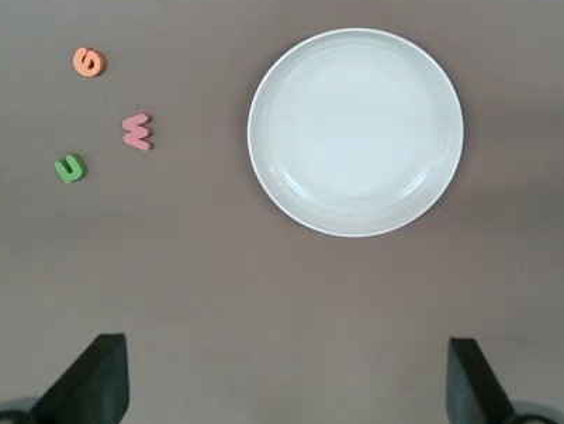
the beige plate located at 353,131 distance from fingertips:
14 inches.
